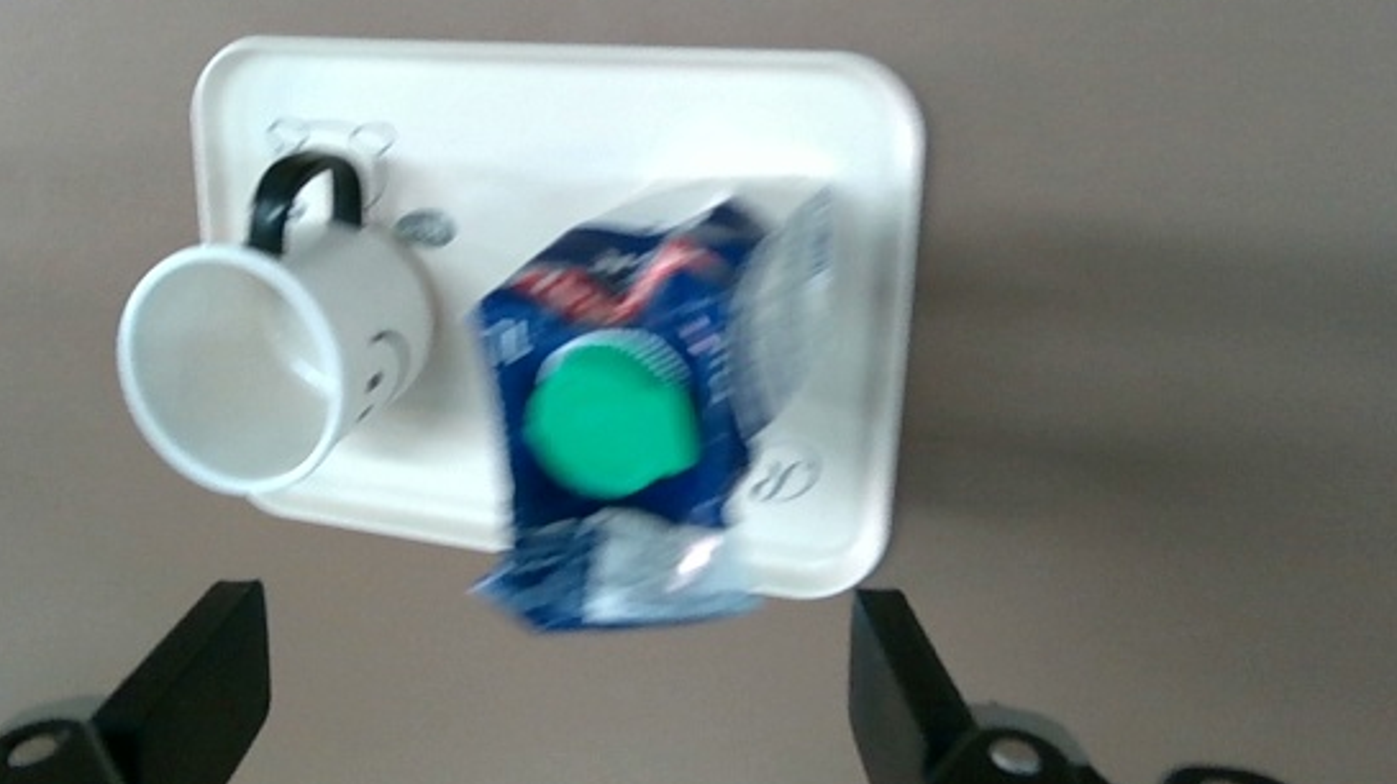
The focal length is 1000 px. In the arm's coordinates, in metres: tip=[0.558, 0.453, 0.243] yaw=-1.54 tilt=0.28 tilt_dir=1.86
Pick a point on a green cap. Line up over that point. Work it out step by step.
Green cap: pixel (608, 421)
Going straight down, the gripper lands at: (640, 497)
Gap right in the image ~ -0.005 m
Gap up in the image ~ 0.017 m
Image right, in the arm's axes = (cos(yaw), sin(yaw)) = (cos(-1.54), sin(-1.54)) = (0.031, -1.000)
Image up, in the arm's axes = (-sin(yaw), cos(yaw)) = (1.000, 0.031)
Move = gap right * image right + gap up * image up = -0.005 * (0.031, -1.000) + 0.017 * (1.000, 0.031) = (0.017, 0.006) m
Goal = tip + move = (0.558, 0.453) + (0.017, 0.006) = (0.575, 0.459) m
Length of the move = sqrt(0.017**2 + 0.006**2) = 0.018 m
Lined up already (within 0.02 m)? 0.018 < 0.02, so yes
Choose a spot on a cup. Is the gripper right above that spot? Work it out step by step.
Cup: pixel (260, 352)
Going straight down, the gripper lands at: (640, 497)
Gap right in the image ~ -0.214 m
Gap up in the image ~ -0.031 m (measured parallel to the ground, though from here the point appears above the landing spot)
Image right, in the arm's axes = (cos(yaw), sin(yaw)) = (cos(-1.54), sin(-1.54)) = (0.031, -1.000)
Image up, in the arm's axes = (-sin(yaw), cos(yaw)) = (1.000, 0.031)
Move = gap right * image right + gap up * image up = -0.214 * (0.031, -1.000) + (-0.031) * (1.000, 0.031) = (-0.038, 0.213) m
Goal = tip + move = (0.558, 0.453) + (-0.038, 0.213) = (0.520, 0.666) m
Length of the move = sqrt((-0.038)**2 + 0.213**2) = 0.216 m
Lined up (within 0.02 m)? 0.216 >= 0.02, so no
